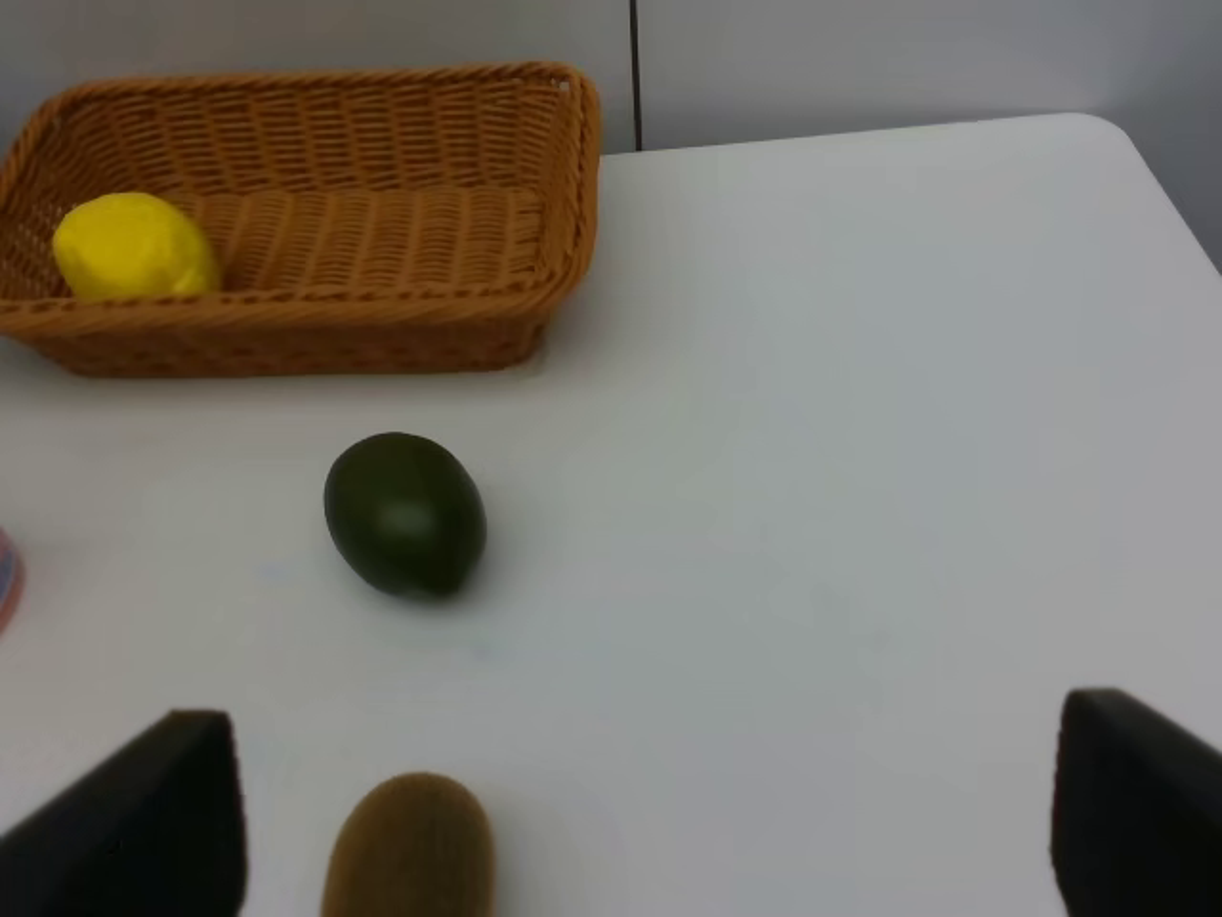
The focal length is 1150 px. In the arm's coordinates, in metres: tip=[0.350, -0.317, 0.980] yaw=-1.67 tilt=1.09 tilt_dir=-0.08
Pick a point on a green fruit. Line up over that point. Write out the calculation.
Green fruit: pixel (403, 512)
Spot straight below the gripper: below the picture
Error right in the picture ≈ -0.089 m
Error up in the picture ≈ 0.210 m
Picture right, in the arm's axes = (cos(yaw), sin(yaw)) = (cos(-1.67), sin(-1.67)) = (-0.099, -0.995)
Picture up, in the arm's axes = (-sin(yaw), cos(yaw)) = (0.995, -0.099)
Move = error right × picture right + error up × picture up = -0.089 × (-0.099, -0.995) + 0.210 × (0.995, -0.099) = (0.218, 0.068) m
New position = tip + move = (0.350, -0.317) + (0.218, 0.068) = (0.568, -0.249) m
Distance to move = √(0.218² + 0.068²) = 0.228 m
Lined up already (within 0.02 m)? 0.228 ≥ 0.02, so no
